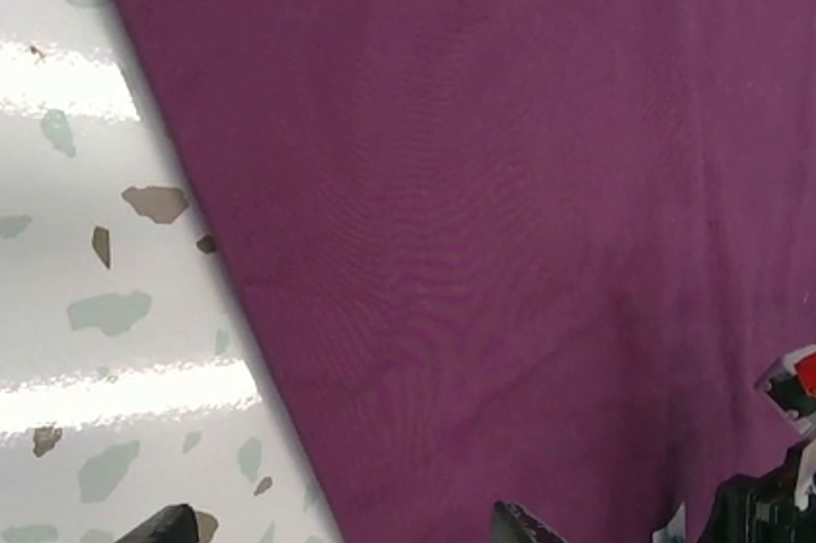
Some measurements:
which way to nudge the arm for the cloth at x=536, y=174, left or right
Answer: The cloth lies to the gripper's right.
Would a 100 millimeters advance of the TCP along its approach vector fall short of the cloth? (yes/no)
Answer: Yes
